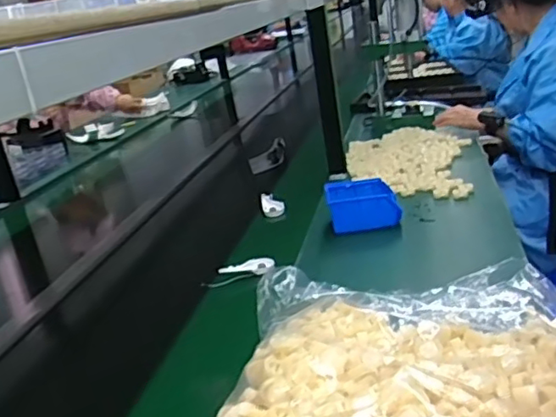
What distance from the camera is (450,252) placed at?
101.6 cm

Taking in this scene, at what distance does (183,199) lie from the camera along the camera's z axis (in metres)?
2.58

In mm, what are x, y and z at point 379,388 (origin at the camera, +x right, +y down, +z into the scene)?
(98, 173, 569)

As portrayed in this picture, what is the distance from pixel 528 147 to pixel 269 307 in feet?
3.20

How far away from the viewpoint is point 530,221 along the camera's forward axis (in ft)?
5.12

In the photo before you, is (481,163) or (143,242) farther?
(143,242)

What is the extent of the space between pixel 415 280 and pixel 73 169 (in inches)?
60.09

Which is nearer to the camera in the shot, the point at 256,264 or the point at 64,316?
the point at 256,264

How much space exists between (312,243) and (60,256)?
1.90 meters

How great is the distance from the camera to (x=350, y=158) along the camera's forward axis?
5.277 ft

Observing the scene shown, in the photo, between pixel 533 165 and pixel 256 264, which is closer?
pixel 256 264

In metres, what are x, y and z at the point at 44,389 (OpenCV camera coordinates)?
(-0.564, 0.444, 1.567)

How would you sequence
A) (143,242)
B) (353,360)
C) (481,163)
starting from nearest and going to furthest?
(353,360) → (481,163) → (143,242)

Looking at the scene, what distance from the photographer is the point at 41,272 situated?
179.7 cm

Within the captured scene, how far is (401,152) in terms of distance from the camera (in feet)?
5.02

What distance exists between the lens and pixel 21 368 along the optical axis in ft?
5.08

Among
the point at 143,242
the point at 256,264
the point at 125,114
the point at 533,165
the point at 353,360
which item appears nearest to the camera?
the point at 353,360

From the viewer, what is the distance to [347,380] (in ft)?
2.00

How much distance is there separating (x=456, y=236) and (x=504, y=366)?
475mm

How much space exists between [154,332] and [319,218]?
0.67m

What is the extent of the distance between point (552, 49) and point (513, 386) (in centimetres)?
108.7

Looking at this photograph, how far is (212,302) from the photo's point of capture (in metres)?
1.01

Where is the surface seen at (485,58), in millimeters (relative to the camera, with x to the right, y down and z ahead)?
(942, -681, 2614)
